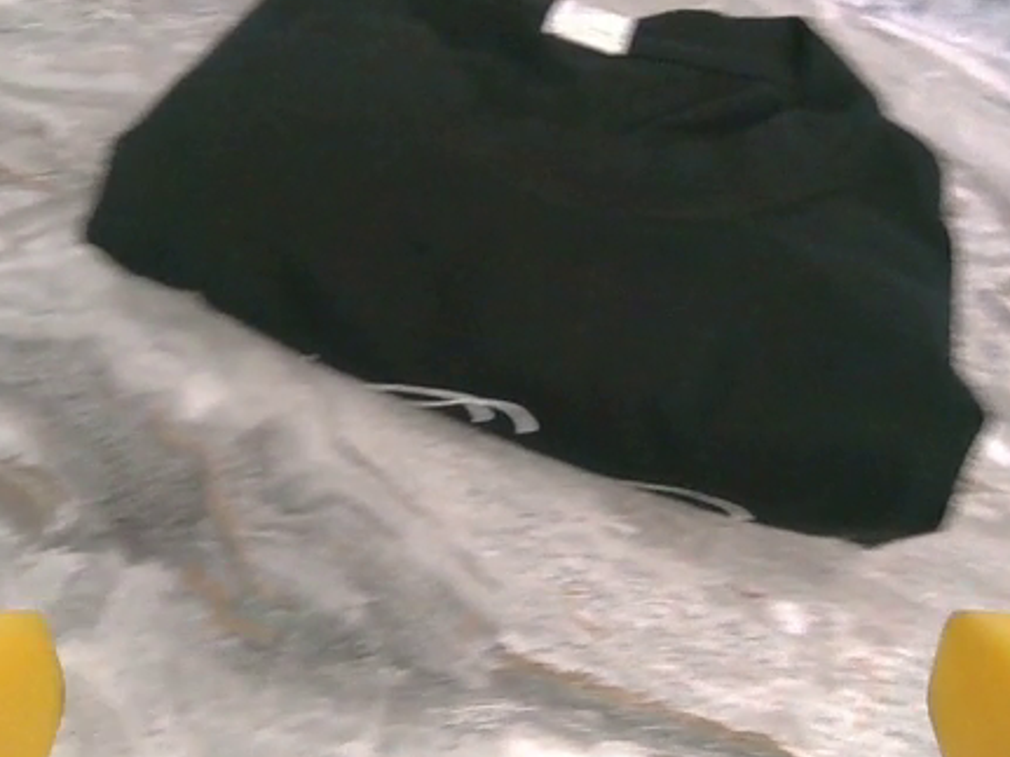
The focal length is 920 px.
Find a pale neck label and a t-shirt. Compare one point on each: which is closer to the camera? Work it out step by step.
Pale neck label: at (587, 24), depth: about 31.2 cm
T-shirt: at (540, 249), depth: about 26.1 cm
Comparison: 26.1 < 31.2
Answer: t-shirt
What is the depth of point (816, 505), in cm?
24.9
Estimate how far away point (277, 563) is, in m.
0.232
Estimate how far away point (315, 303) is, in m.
0.260
